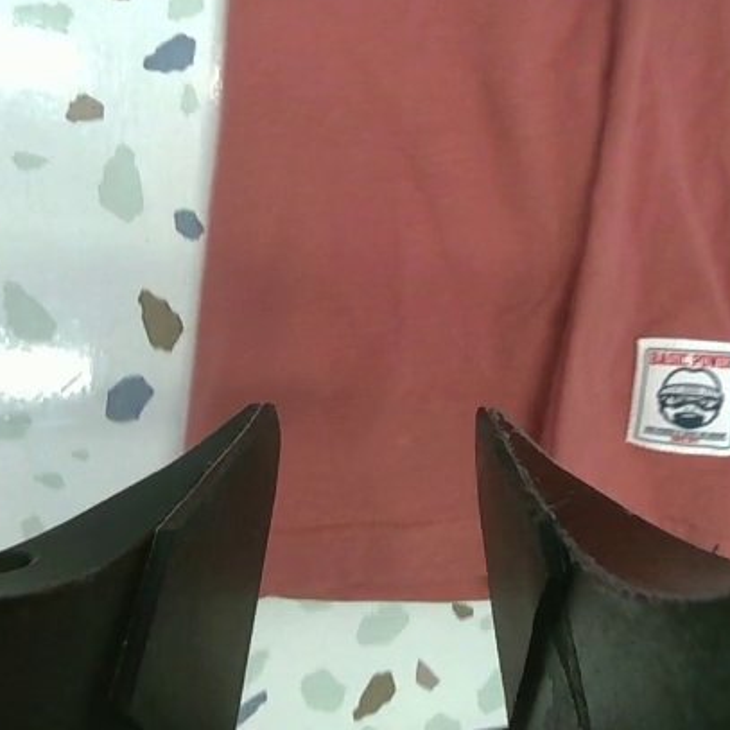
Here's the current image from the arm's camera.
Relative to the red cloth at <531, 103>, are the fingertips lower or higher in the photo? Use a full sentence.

In the photo, the fingertips appear lower than the red cloth at <531, 103>.

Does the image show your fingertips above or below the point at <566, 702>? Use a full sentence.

In the image, the fingertips are above the point at <566, 702>.

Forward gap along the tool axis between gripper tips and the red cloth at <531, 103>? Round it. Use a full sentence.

The fingertips would draw even with the red cloth at <531, 103> after a forward move of 0.13 meters.

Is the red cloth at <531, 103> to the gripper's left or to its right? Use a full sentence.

In the photo, the red cloth at <531, 103> is found to the right of the gripper.

